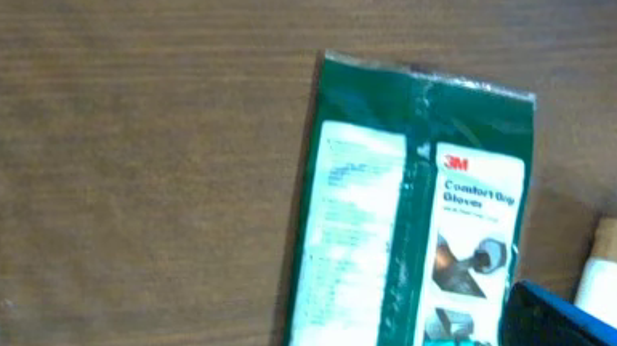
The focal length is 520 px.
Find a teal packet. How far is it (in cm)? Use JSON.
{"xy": [420, 138], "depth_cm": 31.7}
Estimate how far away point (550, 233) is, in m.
0.329
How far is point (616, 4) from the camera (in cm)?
35.6
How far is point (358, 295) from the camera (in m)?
0.300
